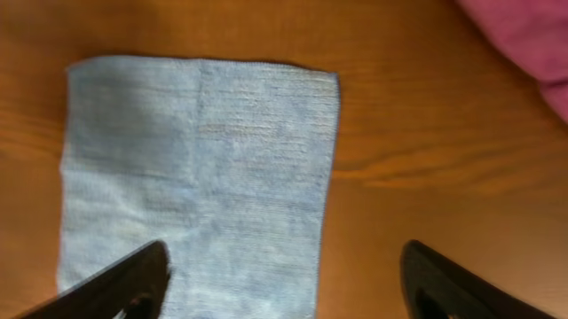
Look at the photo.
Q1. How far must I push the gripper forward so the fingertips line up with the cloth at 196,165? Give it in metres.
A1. 0.218 meters.

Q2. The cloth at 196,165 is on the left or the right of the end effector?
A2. Left.

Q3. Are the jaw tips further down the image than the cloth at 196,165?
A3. Yes.

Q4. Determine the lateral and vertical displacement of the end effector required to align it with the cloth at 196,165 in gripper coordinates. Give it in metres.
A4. Left by 0.096 meters / down by 0.070 meters.

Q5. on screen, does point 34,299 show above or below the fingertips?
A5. Below.

